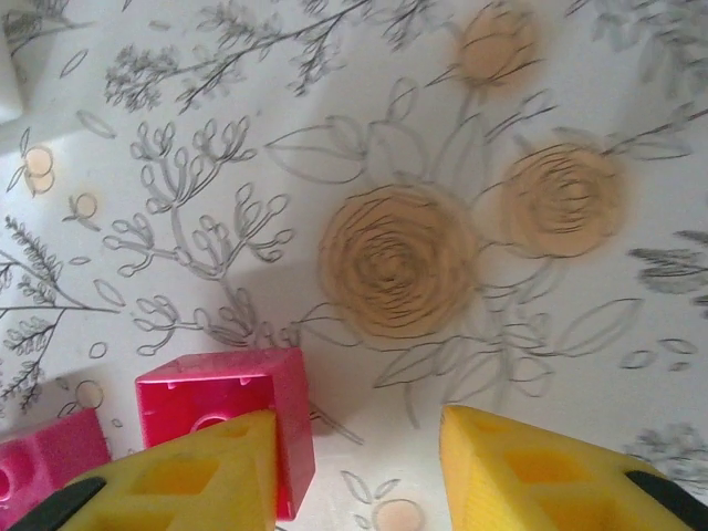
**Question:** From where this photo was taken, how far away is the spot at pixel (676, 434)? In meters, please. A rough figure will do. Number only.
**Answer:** 0.10

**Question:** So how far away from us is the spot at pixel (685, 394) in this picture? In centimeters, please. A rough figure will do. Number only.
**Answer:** 10

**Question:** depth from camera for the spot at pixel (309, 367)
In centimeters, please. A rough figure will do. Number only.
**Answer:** 11

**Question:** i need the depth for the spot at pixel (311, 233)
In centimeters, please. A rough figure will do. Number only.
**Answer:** 11

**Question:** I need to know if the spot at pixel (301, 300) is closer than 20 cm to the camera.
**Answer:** Yes.

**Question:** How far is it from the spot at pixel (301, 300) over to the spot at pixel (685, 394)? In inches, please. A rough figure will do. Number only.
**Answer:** 4

